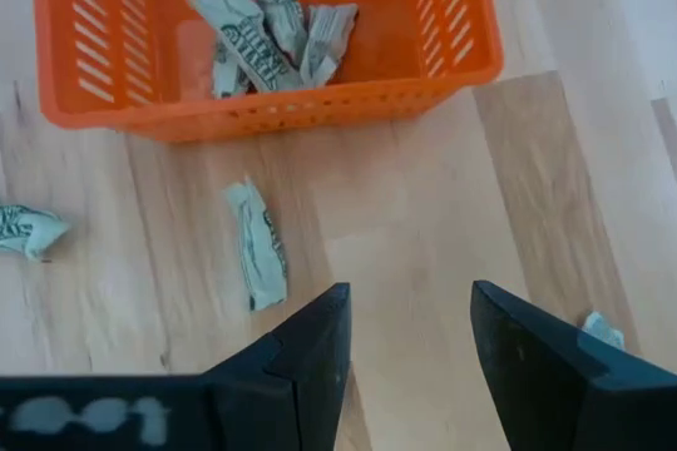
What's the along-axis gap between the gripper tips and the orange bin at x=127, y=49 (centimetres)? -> 8.8
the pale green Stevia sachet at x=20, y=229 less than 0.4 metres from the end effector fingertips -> Yep
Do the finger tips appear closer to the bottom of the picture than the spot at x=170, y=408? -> Nope
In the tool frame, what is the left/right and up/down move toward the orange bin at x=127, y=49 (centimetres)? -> 11.6 to the left, 6.9 up
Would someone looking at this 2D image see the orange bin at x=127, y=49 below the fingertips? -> Nope
